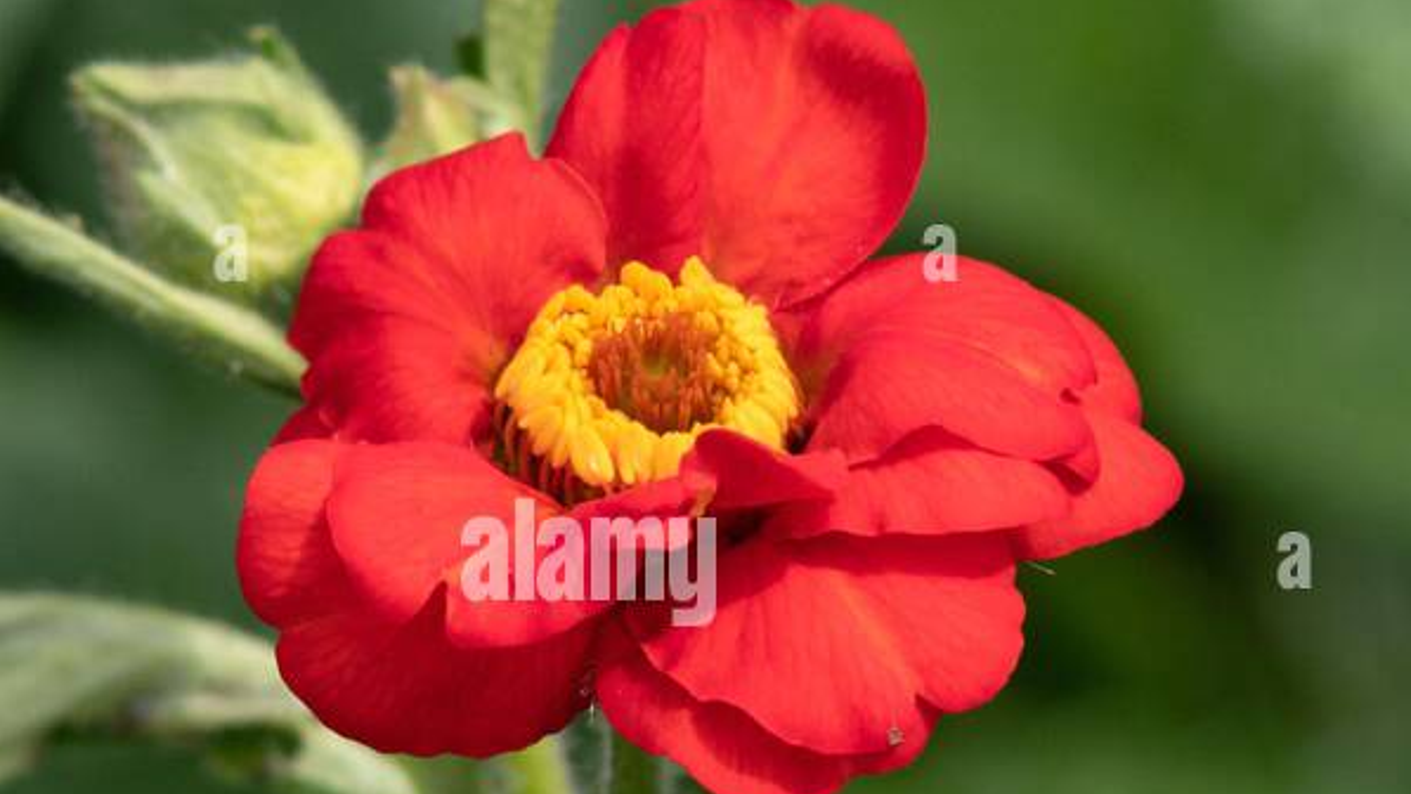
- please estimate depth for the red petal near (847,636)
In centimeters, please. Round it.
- 20cm
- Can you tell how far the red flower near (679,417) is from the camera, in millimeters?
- 212mm
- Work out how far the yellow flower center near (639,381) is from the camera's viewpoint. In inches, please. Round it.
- 8in
